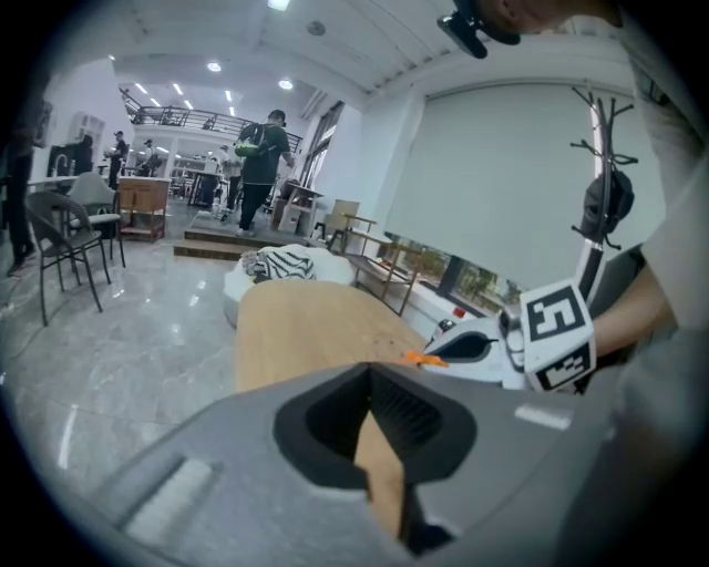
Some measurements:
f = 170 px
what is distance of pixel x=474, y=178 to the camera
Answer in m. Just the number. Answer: 1.027
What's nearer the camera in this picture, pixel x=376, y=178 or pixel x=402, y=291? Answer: pixel x=402, y=291
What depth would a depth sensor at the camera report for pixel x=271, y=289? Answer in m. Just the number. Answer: 0.483
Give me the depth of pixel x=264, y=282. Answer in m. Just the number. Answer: 0.502
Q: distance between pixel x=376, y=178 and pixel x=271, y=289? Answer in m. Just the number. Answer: 1.687
